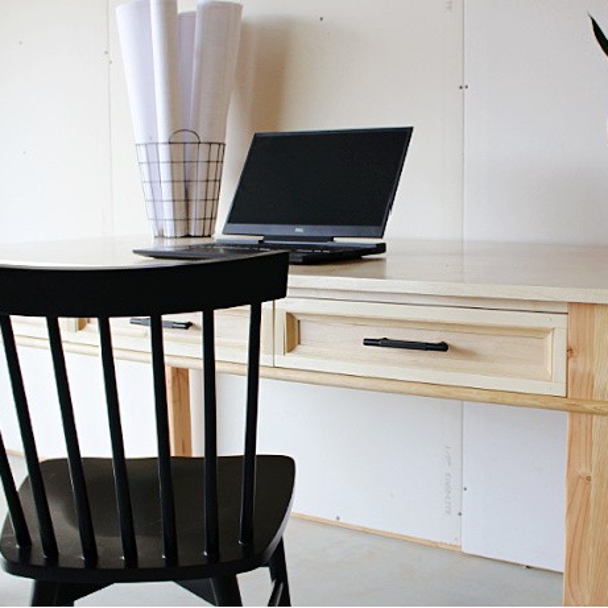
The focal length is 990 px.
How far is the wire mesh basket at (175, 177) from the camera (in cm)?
225.2
